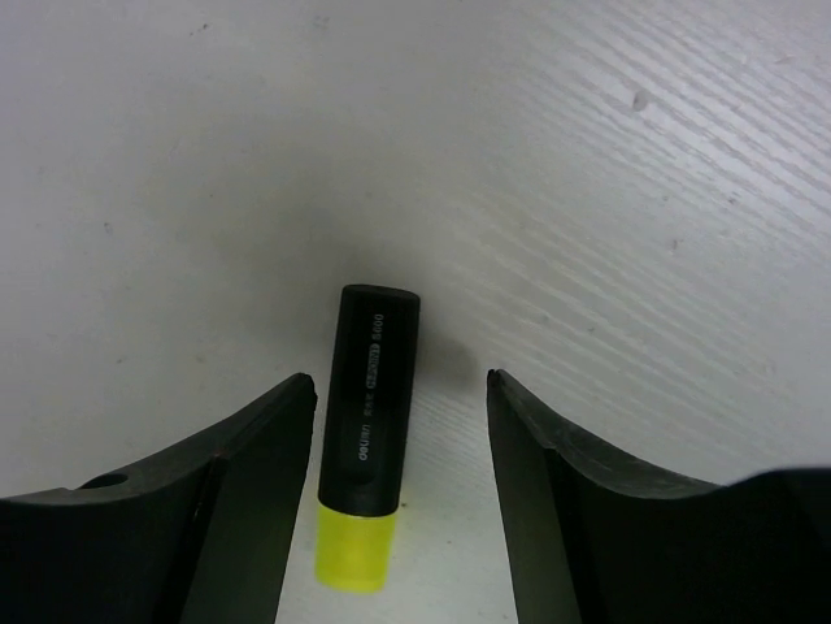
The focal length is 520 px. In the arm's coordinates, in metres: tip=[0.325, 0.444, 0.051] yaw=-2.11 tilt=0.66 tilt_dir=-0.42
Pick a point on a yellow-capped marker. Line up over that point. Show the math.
Yellow-capped marker: at (373, 364)
Spot straight below the gripper: (401, 377)
Offset right in the picture ≈ -0.008 m
Offset up in the picture ≈ 0.004 m
Picture right, in the arm's axes = (cos(yaw), sin(yaw)) = (cos(-2.11), sin(-2.11)) = (-0.513, -0.858)
Picture up, in the arm's axes = (-sin(yaw), cos(yaw)) = (0.858, -0.513)
Move = offset right · picture right + offset up · picture up = -0.008 · (-0.513, -0.858) + 0.004 · (0.858, -0.513) = (0.008, 0.005) m
Goal = tip + move = (0.325, 0.444) + (0.008, 0.005) = (0.333, 0.449) m
Length of the move = √(0.008² + 0.005²) = 0.009 m
Already lined up (within 0.02 m)? 0.009 < 0.02, so yes
